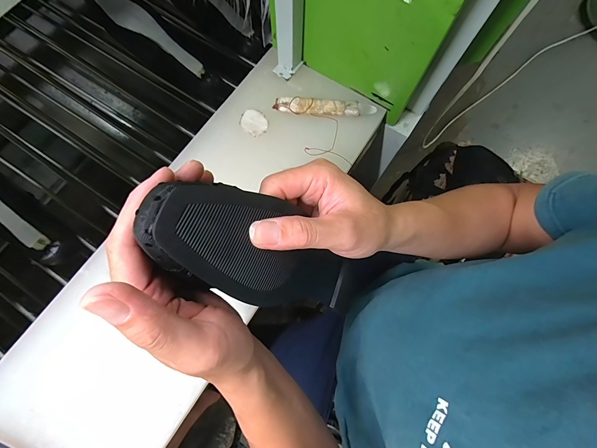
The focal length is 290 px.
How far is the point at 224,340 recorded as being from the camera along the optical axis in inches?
6.96

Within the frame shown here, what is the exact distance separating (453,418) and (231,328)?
175mm

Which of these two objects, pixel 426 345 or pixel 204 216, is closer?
pixel 204 216

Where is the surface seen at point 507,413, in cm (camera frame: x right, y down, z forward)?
(13.2, 12.0, 18.6)

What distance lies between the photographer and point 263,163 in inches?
18.90

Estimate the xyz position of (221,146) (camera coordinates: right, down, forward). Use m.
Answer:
(-0.125, -0.124, 0.472)

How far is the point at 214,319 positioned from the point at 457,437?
18.8 centimetres

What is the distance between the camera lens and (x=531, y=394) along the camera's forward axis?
0.597 feet

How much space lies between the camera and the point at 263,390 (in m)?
0.233

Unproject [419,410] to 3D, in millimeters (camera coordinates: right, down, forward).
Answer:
(99, 153, 243)

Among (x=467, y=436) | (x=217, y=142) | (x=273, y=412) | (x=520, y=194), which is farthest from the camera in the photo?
(x=217, y=142)

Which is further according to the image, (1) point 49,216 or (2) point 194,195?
(1) point 49,216

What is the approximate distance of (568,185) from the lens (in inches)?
11.26

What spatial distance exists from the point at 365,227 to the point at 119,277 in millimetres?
165

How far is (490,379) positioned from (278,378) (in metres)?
0.165

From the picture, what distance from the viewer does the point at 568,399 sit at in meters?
0.166

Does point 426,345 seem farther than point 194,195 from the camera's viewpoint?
Yes

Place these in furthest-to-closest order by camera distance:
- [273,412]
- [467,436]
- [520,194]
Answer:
1. [520,194]
2. [273,412]
3. [467,436]

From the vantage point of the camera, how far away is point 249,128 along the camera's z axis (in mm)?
479

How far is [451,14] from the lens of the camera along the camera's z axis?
0.324 m

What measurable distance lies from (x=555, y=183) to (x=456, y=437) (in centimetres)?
25.8

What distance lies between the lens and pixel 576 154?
1.279 metres

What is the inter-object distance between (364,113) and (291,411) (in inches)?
16.98
